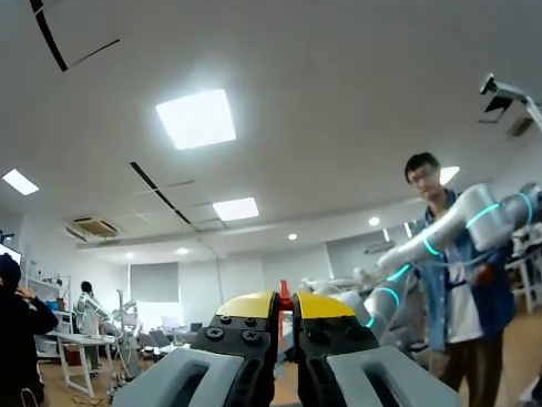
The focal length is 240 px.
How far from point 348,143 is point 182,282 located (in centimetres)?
480.0

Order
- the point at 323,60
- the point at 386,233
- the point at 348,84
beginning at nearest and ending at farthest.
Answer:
the point at 323,60, the point at 348,84, the point at 386,233

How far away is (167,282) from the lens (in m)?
5.15

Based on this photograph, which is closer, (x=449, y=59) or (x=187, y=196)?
(x=449, y=59)

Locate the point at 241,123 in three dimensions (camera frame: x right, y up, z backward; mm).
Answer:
(-271, 700, -1979)

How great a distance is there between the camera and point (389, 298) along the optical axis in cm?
58.7

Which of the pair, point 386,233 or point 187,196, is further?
point 386,233

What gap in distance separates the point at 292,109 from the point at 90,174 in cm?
237.9

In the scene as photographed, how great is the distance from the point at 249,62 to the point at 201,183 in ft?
5.44

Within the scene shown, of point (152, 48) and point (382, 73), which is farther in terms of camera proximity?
point (382, 73)

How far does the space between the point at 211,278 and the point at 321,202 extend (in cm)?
318.9

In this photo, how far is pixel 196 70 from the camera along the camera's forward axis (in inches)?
55.68

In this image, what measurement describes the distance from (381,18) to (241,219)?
10.989 feet

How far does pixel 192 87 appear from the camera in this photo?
5.039 feet

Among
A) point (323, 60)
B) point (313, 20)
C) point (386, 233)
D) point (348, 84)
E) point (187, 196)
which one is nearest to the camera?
point (313, 20)

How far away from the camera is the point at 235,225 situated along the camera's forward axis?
13.079ft

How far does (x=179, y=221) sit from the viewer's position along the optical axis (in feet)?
11.80

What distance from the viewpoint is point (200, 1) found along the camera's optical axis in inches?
37.18

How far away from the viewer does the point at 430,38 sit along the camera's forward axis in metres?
1.17

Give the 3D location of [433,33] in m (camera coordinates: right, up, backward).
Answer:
(1.242, 1.312, -1.123)

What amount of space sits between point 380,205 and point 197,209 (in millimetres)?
3281

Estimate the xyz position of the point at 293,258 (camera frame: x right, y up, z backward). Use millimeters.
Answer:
(475, -1221, -5047)

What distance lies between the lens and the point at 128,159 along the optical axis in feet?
6.86
